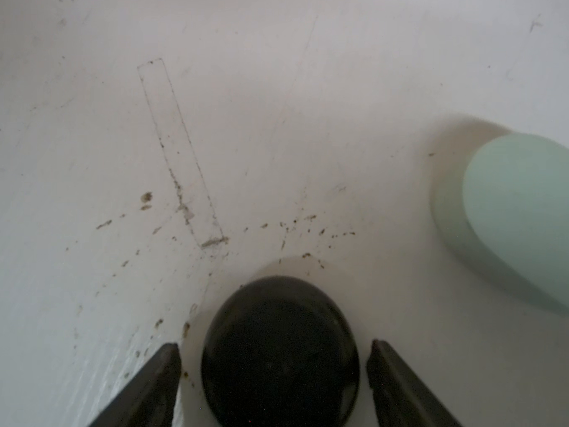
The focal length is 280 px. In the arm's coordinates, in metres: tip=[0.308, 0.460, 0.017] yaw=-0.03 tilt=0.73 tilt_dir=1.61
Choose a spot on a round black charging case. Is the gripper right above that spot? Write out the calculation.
Round black charging case: at (280, 368)
Going straight down, the gripper lands at: (272, 358)
Error right in the picture ≈ 0.004 m
Error up in the picture ≈ 0.000 m
Picture right, in the arm's axes = (cos(yaw), sin(yaw)) = (cos(-0.03), sin(-0.03)) = (1.000, -0.030)
Picture up, in the arm's axes = (-sin(yaw), cos(yaw)) = (0.030, 1.000)
Move = error right × picture right + error up × picture up = 0.004 × (1.000, -0.030) + 0.000 × (0.030, 1.000) = (0.004, 0.000) m
New position = tip + move = (0.308, 0.460) + (0.004, 0.000) = (0.312, 0.460) m
Length of the move = √(0.004² + 0.000²) = 0.004 m
Lined up (within 0.02 m)? 0.004 < 0.02, so yes
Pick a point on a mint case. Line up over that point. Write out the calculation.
Mint case: at (559, 223)
Going straight down, the gripper lands at: (272, 358)
Error right in the picture ≈ 0.085 m
Error up in the picture ≈ 0.038 m
Picture right, in the arm's axes = (cos(yaw), sin(yaw)) = (cos(-0.03), sin(-0.03)) = (1.000, -0.030)
Picture up, in the arm's axes = (-sin(yaw), cos(yaw)) = (0.030, 1.000)
Move = error right × picture right + error up × picture up = 0.085 × (1.000, -0.030) + 0.038 × (0.030, 1.000) = (0.086, 0.035) m
New position = tip + move = (0.308, 0.460) + (0.086, 0.035) = (0.394, 0.495) m
Length of the move = √(0.086² + 0.035²) = 0.093 m
Already lined up (within 0.02 m)? 0.093 ≥ 0.02, so no
